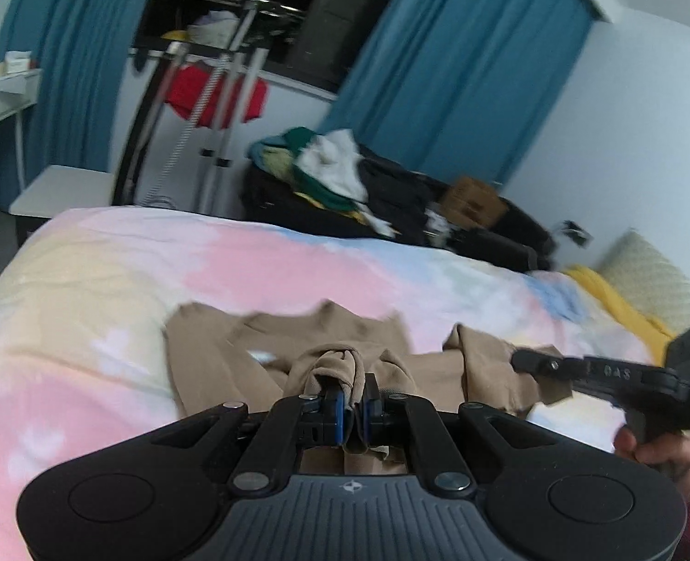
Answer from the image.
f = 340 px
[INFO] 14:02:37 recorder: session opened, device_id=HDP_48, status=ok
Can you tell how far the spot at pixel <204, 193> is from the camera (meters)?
1.25
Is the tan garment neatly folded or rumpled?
It is rumpled and bunched up where the gripper is holding it.
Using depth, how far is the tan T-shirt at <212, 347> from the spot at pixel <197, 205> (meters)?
1.12
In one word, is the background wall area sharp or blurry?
Blurry
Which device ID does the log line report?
HDP_48
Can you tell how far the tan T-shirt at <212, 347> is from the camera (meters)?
0.32
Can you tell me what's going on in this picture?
A black gripper is pinching a tan garment over a bed in a bedroom, while a hand at the right holds another black device.
